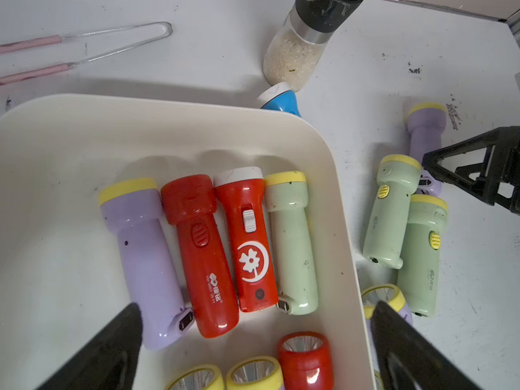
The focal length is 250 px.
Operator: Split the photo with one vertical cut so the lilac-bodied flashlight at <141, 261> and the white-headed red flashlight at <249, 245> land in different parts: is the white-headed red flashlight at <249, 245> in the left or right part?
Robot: right
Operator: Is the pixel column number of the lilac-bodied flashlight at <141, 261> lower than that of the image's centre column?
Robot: yes
